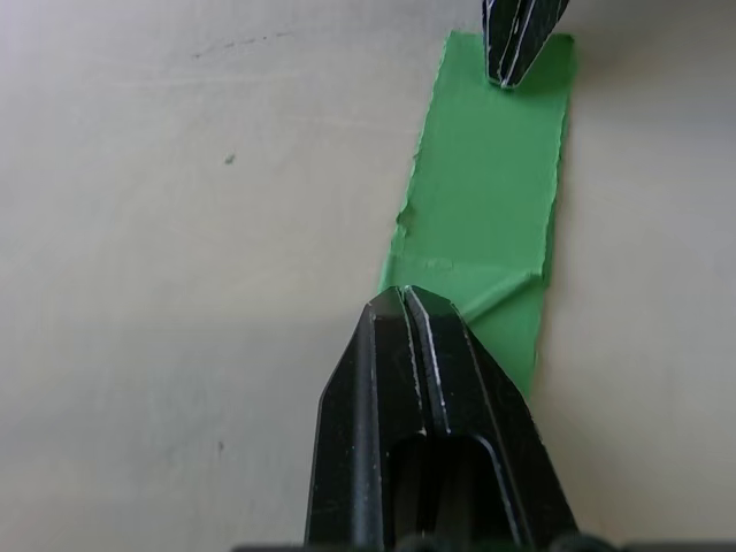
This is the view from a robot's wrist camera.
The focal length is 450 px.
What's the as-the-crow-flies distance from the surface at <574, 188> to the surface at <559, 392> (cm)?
5.2
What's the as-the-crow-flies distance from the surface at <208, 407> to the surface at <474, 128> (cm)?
9.8
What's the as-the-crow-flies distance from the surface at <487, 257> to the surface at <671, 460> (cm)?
5.5
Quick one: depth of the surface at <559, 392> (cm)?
9.5
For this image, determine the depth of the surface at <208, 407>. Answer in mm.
102
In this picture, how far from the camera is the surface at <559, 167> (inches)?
4.5
